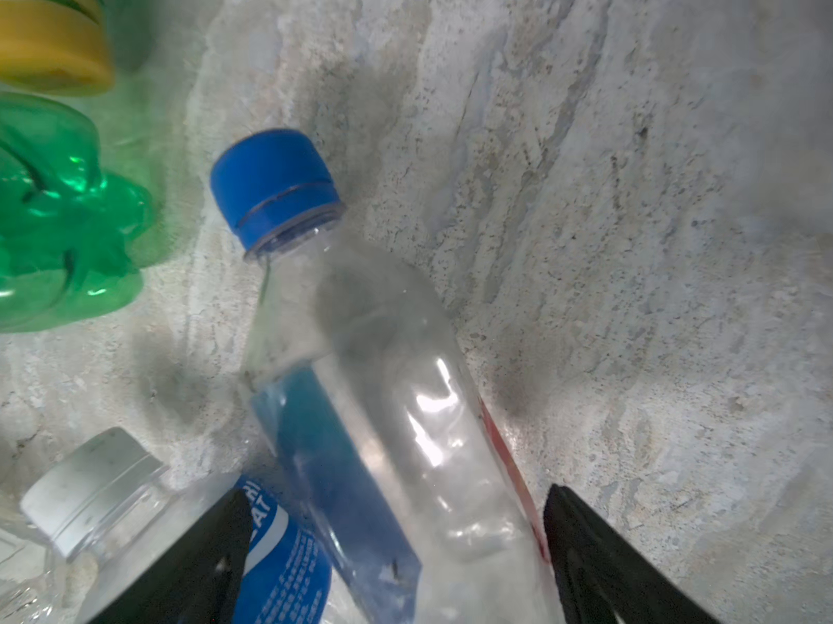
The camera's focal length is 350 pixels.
Decreasing the gripper's distance from the green bottle requires a lateral move to the left.
Best lateral move for the gripper to line up with the white cap at 88,486: left.
The yellow cap at 36,44 is out of line with the gripper, and to fix that it must be moved in the image to the right.
In this shot, the vertical image direction of the yellow cap at 36,44 with respect to the white cap at 88,486 is up.
